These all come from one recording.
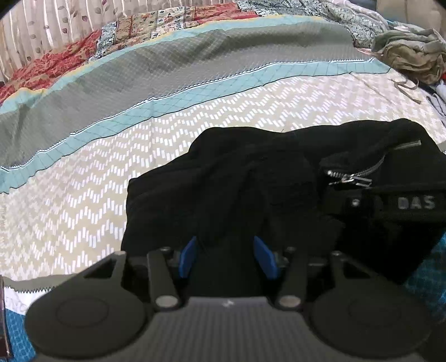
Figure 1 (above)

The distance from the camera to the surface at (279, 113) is 30.4 centimeters.
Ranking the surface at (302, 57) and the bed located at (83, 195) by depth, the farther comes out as the surface at (302, 57).
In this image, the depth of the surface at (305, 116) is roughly 28.8 centimeters.
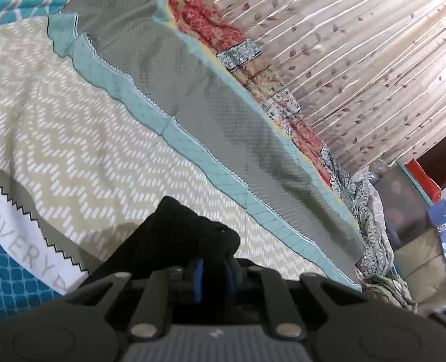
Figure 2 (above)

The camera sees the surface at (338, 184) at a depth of 106.9 centimeters.
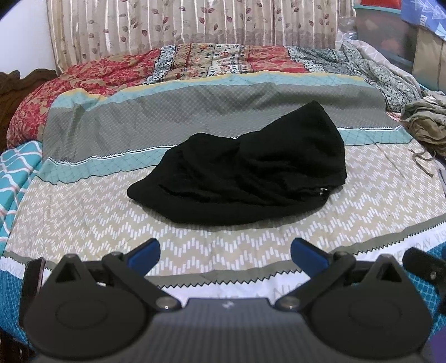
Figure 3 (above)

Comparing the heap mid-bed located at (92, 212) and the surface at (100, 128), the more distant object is the surface at (100, 128).
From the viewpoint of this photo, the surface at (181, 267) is 28.8 centimeters away.
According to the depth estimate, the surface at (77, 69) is 75.9 centimeters from the camera.
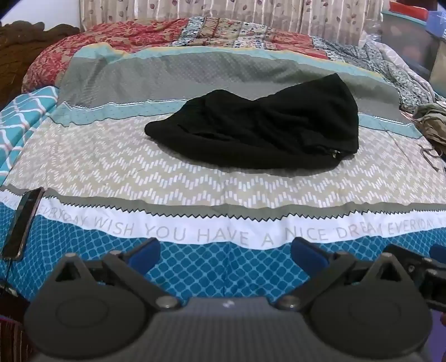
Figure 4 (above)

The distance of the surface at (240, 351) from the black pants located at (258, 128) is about 36.9 centimeters.
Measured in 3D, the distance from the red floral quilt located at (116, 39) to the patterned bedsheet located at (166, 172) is 88.0 centimeters.
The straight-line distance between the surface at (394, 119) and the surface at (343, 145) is 43.5 centimeters.
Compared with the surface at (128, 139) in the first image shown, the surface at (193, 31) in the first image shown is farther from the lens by 14.1 centimeters.
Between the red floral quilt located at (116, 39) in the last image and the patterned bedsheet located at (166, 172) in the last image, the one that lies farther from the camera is the red floral quilt.
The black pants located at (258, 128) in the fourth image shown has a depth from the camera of 37.0 centimeters.
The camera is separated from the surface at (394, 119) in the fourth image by 52.0 centimeters.
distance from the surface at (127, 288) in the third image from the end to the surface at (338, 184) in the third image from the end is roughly 114.8 centimeters
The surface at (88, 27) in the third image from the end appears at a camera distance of 41.3 centimeters.
